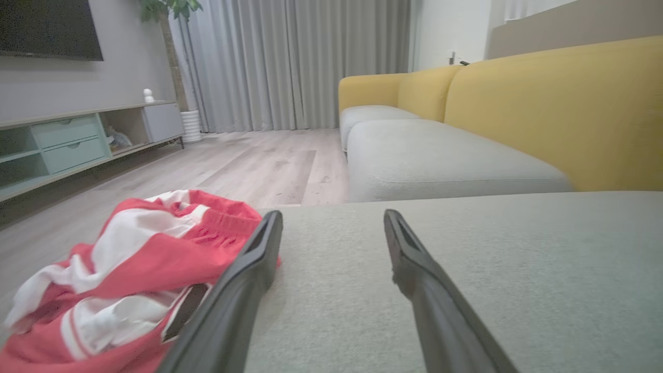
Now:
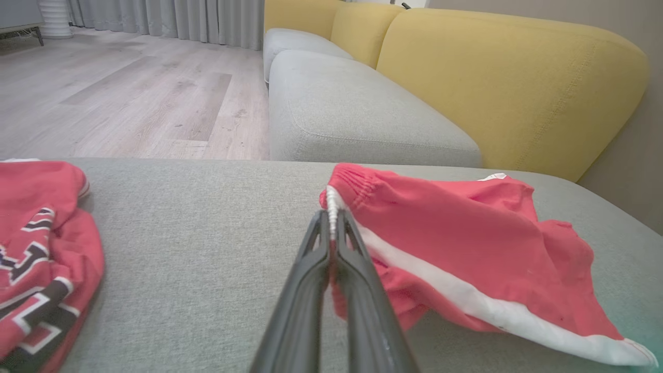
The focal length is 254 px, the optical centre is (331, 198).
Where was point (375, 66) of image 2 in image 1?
[442, 120]
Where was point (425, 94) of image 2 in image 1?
[497, 134]
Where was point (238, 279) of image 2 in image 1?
[341, 269]
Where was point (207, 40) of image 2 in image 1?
[295, 127]
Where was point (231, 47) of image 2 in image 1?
[314, 129]
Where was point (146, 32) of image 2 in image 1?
[251, 129]
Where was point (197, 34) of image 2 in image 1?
[288, 124]
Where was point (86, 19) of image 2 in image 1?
[210, 126]
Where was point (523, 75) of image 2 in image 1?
[596, 97]
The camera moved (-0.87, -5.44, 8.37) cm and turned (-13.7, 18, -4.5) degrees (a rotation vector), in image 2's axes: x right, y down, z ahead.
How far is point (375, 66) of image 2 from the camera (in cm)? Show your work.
Same point in image 1: (442, 120)
Lens distortion: small
Corrected for the turn = (442, 120) rotated by (13.7, -18, 4.5) degrees = (370, 64)
Disparity in x = 370 - 375 = -5 px, too small to triangulate
Depth by eye: about 152.6 cm
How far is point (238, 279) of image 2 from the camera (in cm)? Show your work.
Same point in image 1: (341, 269)
Lens distortion: small
Corrected for the turn = (341, 269) rotated by (13.7, -18, 4.5) degrees = (257, 205)
Disparity in y = 205 - 279 = -74 px
Pixels from centre = 205 - 198 = 7 px
Depth = (focal length * move down - pixels from centre * move ahead) / disparity = (254 * (-5.44) - 7 * 8.37) / (-74) = (-1381.76 - 58.59) / (-74) = -1440.35 / (-74) = 19.5 cm
